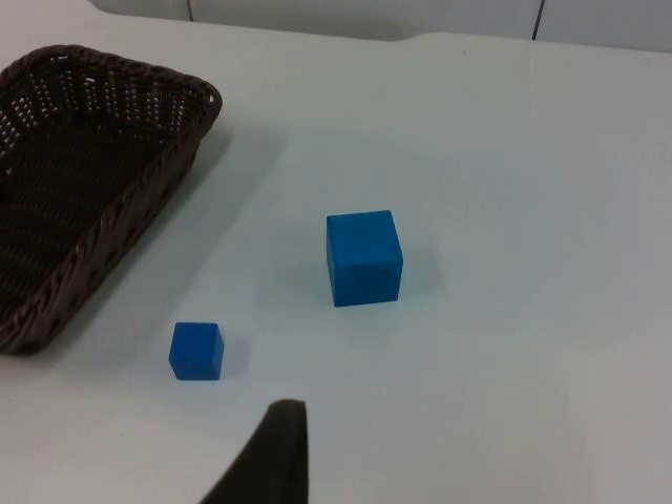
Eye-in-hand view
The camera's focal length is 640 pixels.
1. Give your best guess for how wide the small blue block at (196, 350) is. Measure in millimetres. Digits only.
36
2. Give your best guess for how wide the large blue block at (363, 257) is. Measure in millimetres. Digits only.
53
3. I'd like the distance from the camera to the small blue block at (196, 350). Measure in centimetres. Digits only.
42.5
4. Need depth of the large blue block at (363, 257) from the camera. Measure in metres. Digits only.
0.449
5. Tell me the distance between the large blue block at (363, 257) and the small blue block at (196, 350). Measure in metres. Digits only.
0.130
